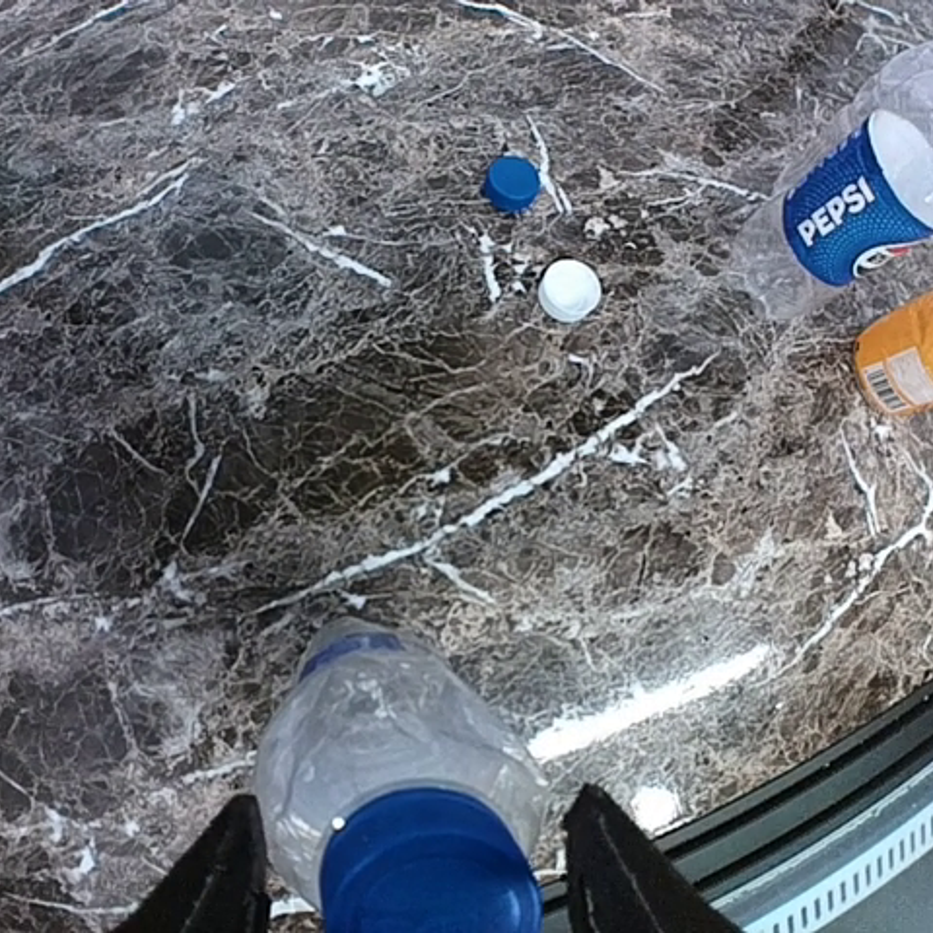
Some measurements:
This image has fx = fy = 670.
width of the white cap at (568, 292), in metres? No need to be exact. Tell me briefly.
The physical width of the white cap at (568, 292) comes out to 0.03 metres.
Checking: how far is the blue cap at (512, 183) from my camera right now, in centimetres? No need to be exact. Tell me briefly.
The depth of the blue cap at (512, 183) is 34 centimetres.
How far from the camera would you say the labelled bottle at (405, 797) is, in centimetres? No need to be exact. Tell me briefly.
Along the camera's viewing axis, the labelled bottle at (405, 797) is 9 centimetres out.
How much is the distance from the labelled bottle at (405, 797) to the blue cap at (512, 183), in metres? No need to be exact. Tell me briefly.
Straight-line distance, the labelled bottle at (405, 797) to the blue cap at (512, 183): 0.32 metres.
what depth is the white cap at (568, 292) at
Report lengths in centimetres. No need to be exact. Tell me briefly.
The z-distance from the camera to the white cap at (568, 292) is 33 centimetres.
